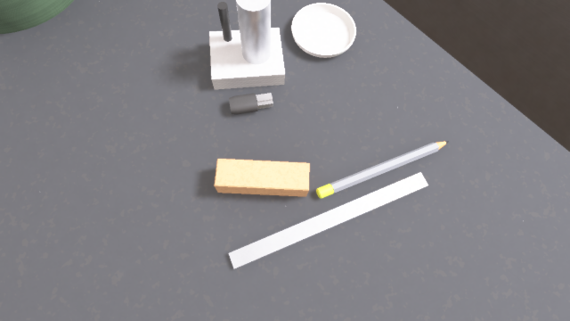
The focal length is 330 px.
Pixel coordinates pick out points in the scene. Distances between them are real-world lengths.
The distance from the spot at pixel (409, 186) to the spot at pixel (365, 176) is 41 mm.
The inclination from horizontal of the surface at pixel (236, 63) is 0 degrees.
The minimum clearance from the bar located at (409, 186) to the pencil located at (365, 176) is 12 mm.
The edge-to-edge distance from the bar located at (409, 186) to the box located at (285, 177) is 20 mm.
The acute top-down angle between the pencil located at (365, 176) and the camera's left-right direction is 23 degrees.
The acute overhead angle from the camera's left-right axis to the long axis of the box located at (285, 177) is 2 degrees.
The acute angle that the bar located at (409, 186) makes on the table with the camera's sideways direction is 23 degrees.
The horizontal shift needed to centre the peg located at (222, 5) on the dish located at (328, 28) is 100 mm.
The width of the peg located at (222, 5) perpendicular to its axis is 9 mm.
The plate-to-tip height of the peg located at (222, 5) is 41 mm.
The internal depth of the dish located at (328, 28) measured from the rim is 8 mm.
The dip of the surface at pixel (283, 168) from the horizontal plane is 0 degrees.
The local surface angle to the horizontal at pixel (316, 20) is 0 degrees.
